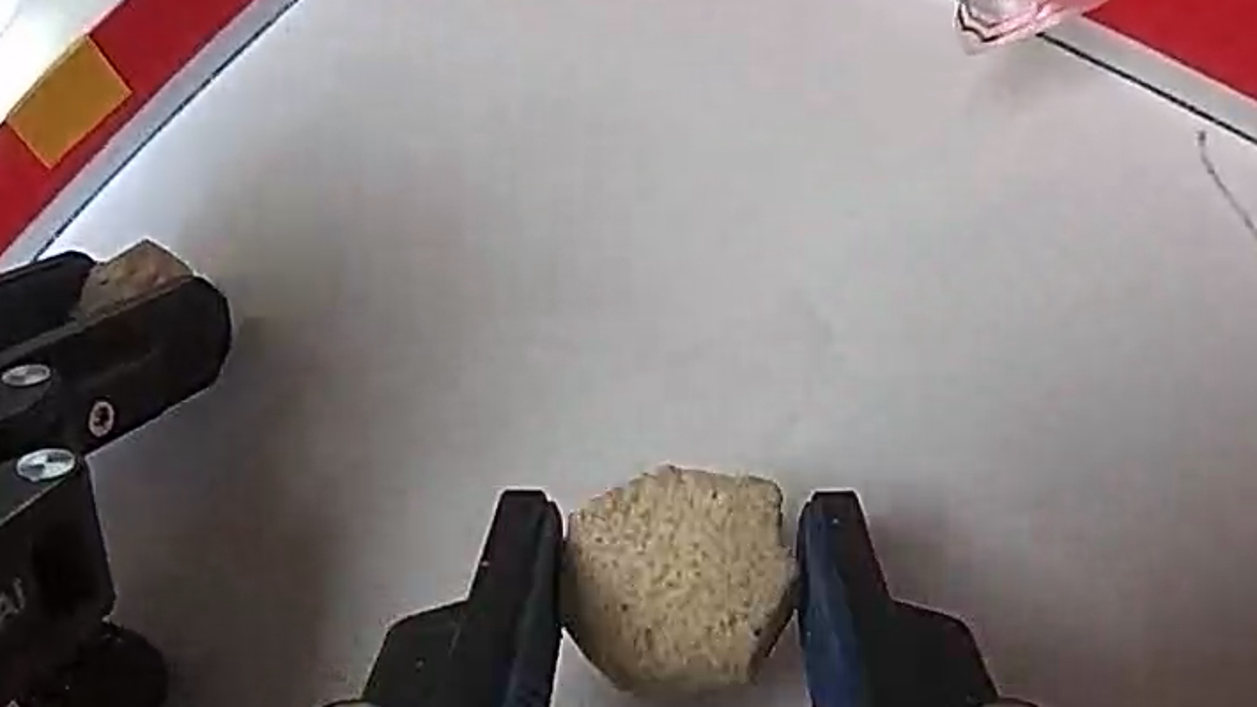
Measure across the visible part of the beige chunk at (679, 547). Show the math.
True span ~ 2.5 cm
Edge pixels: (679, 468), (679, 690)
Span in pixels = 690 - 468 = 222 px
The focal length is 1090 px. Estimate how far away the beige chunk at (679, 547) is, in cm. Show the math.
Depth = focal length * true span / span in pixels = 1090 * 2.5 / 222 = 12.3 cm
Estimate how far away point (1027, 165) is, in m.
0.164
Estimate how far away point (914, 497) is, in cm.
13.9
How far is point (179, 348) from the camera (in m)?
0.154
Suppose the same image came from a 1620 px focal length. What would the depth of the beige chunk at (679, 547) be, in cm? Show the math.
Depth = focal length * true span / span in pixels = 1620 * 2.5 / 222 = 18.2 cm
